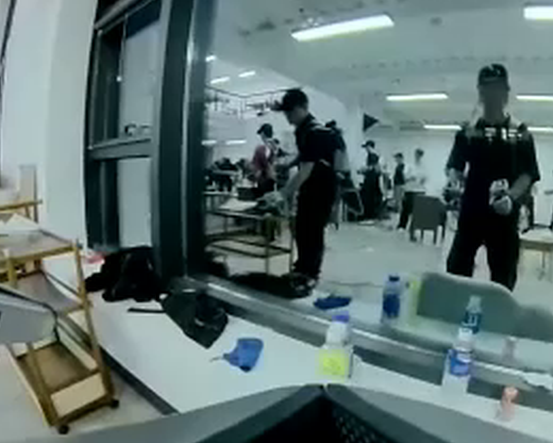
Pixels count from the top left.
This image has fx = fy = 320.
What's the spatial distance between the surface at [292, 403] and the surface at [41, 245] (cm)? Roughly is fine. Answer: 129 cm.
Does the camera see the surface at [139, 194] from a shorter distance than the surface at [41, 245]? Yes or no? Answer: No.
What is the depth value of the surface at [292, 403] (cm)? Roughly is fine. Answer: 9 cm.
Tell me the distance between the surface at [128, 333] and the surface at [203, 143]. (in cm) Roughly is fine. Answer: 88 cm.
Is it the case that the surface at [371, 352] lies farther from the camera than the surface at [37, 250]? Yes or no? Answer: No.
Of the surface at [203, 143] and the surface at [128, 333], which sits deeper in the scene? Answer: The surface at [203, 143].
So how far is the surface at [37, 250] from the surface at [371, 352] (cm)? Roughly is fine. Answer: 114 cm.
